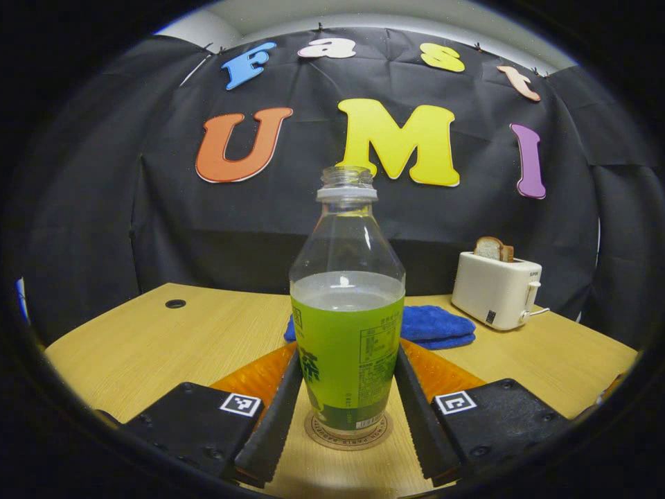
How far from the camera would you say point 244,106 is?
0.521 metres

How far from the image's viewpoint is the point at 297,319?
9.5 cm

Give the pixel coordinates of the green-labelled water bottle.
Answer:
(346,326)

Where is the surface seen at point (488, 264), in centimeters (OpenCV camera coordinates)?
(31.5, 3.3, 36.9)

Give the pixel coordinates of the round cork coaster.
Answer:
(327,437)

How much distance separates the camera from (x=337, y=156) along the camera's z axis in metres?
0.510

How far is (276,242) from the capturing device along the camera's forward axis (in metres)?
0.524

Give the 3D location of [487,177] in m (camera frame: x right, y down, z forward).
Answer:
(0.437, -0.240, 0.487)

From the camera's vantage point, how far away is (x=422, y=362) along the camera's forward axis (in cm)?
9.5

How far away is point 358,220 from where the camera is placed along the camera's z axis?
0.092 metres

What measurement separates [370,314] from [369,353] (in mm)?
22

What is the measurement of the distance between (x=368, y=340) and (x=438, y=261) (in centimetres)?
50.5

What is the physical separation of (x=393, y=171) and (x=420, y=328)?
40.9cm

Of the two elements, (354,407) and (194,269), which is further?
(194,269)

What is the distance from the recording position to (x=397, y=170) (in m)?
0.500

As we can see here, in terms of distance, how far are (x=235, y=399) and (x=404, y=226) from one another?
50.9 cm

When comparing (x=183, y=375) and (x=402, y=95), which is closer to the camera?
(x=183, y=375)

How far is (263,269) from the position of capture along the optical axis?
0.533 meters

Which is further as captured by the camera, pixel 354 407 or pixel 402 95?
pixel 402 95
